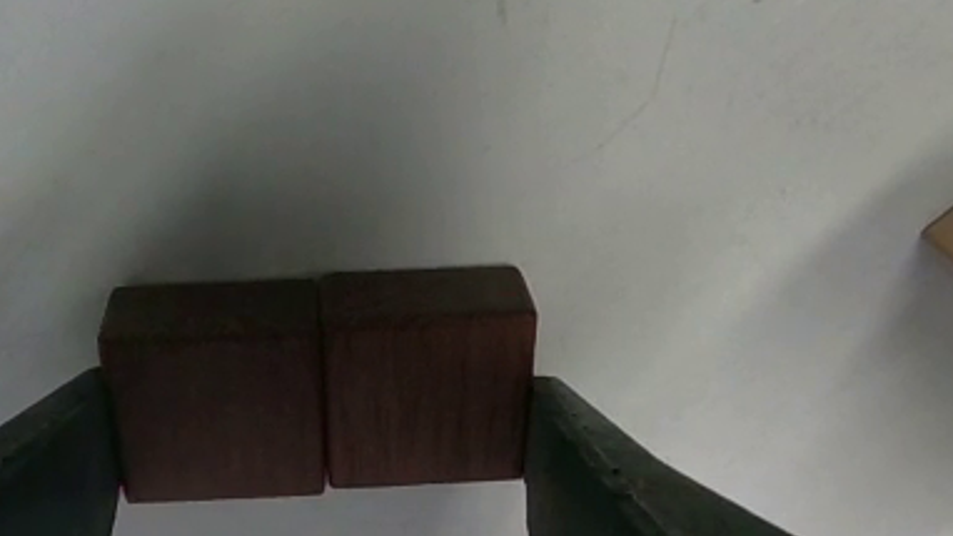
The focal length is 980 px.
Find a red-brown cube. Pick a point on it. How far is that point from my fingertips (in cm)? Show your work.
Where the fingertips would meet: pixel (322, 394), depth ~ 14.9 cm
Red-brown cube: pixel (432, 345), depth ~ 13.3 cm
Forward = object depth - fingertip depth = 13.3 - 14.9 = -1.6 cm
Right of the fingertips ~ 1.6 cm
Down from the fingertips ~ -0.9 cm
Straight-line distance = sqrt(forward**2 + right**2 + down**2) = sqrt((-1.6)**2 + 1.6**2 + (-0.9)**2) = 2.4 cm
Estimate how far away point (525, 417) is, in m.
0.140
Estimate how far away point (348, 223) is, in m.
0.139
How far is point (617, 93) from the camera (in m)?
0.131
